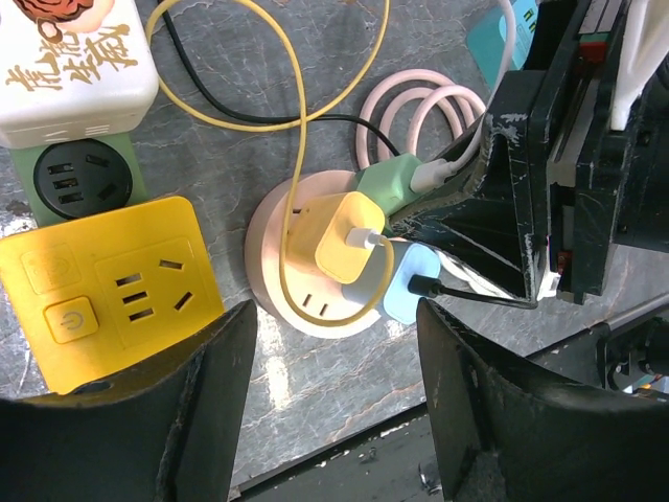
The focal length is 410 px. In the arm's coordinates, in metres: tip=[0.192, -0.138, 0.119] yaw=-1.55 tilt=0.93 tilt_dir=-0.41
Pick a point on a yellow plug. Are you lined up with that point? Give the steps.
Yellow plug: pixel (319, 250)
Spot straight below the gripper: (261, 278)
Gap right in the image ~ 0.013 m
Gap up in the image ~ 0.017 m
Image right, in the arm's axes = (cos(yaw), sin(yaw)) = (cos(-1.55), sin(-1.55)) = (0.021, -1.000)
Image up, in the arm's axes = (-sin(yaw), cos(yaw)) = (1.000, 0.021)
Move = gap right * image right + gap up * image up = 0.013 * (0.021, -1.000) + 0.017 * (1.000, 0.021) = (0.017, -0.013) m
Target = tip + move = (0.192, -0.138) + (0.017, -0.013) = (0.209, -0.151) m
Length of the move = sqrt(0.017**2 + (-0.013)**2) = 0.021 m
Lined up (within 0.02 m)? 0.021 >= 0.02, so no
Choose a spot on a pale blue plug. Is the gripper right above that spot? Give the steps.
Pale blue plug: pixel (414, 258)
Spot straight below the gripper: (261, 278)
Gap right in the image ~ 0.064 m
Gap up in the image ~ 0.011 m
Image right, in the arm's axes = (cos(yaw), sin(yaw)) = (cos(-1.55), sin(-1.55)) = (0.021, -1.000)
Image up, in the arm's axes = (-sin(yaw), cos(yaw)) = (1.000, 0.021)
Move = gap right * image right + gap up * image up = 0.064 * (0.021, -1.000) + 0.011 * (1.000, 0.021) = (0.012, -0.064) m
Target = tip + move = (0.192, -0.138) + (0.012, -0.064) = (0.204, -0.202) m
Length of the move = sqrt(0.012**2 + (-0.064)**2) = 0.065 m
Lined up (within 0.02 m)? 0.065 >= 0.02, so no
